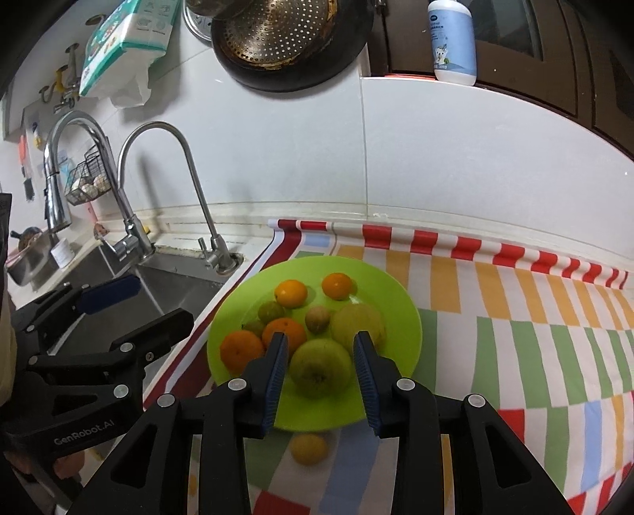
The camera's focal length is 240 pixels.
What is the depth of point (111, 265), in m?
0.48
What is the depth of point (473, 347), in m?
0.21
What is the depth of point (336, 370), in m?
0.17
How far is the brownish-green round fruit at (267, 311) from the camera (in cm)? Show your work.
True size ≈ 2.8 cm
Edge pixels: (258, 316), (282, 306)
Apparent size = sqrt((282 - 258)^2 + (316 - 306)^2) = 26 px
Depth = focal length * true size / apparent size = 240 * 2.8 / 26 = 25.8 cm
